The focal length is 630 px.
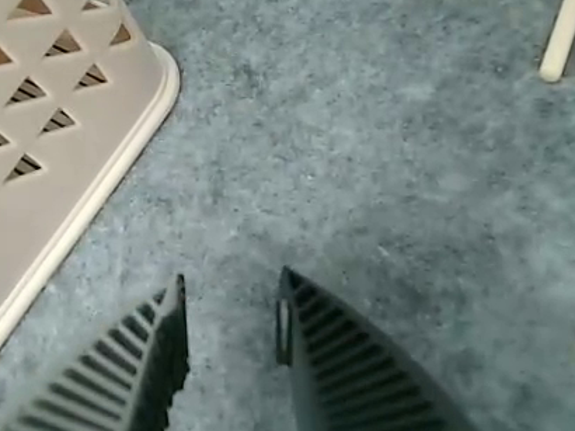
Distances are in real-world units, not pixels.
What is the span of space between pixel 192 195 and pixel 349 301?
5.4 cm

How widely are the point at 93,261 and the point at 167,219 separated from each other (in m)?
0.025

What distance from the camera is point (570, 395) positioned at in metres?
0.146

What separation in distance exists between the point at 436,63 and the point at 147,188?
0.295ft

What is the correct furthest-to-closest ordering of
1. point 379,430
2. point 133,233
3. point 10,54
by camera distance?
point 133,233
point 10,54
point 379,430

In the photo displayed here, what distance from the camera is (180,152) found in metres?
0.186

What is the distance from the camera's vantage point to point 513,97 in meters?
0.172

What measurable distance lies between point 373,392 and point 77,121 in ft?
0.357

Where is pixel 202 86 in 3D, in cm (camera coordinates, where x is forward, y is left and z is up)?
(19.2, 2.6, 4.0)

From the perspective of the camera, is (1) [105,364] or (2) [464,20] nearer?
(1) [105,364]

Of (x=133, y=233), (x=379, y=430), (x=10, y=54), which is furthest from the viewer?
(x=133, y=233)

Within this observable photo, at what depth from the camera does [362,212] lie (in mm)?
169

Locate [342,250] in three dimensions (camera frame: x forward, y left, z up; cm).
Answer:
(16.7, -1.4, -0.9)

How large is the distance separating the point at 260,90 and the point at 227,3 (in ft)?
0.117

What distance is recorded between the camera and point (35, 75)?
14.5 centimetres

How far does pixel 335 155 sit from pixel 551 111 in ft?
0.186

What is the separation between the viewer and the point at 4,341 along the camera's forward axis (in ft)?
0.575

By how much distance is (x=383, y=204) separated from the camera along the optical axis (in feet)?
0.553

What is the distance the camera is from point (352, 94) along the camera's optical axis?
181 mm

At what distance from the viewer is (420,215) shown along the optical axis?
0.544ft

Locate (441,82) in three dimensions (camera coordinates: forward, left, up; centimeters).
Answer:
(17.7, -4.2, 3.7)

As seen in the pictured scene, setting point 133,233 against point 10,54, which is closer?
point 10,54
